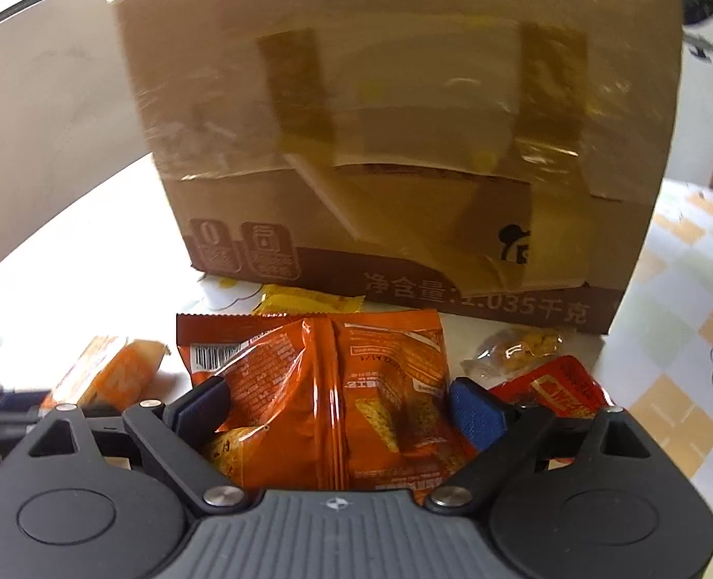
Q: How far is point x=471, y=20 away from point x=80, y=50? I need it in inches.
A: Roughly 45.4 inches in a straight line.
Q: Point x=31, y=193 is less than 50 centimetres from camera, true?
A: No
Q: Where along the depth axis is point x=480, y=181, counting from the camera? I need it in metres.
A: Somewhere near 0.162 metres.
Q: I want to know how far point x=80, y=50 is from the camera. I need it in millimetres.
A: 720 millimetres.
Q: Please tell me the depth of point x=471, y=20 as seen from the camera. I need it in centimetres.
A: About 11.7 centimetres from the camera.
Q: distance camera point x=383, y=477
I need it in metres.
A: Approximately 0.104 metres.
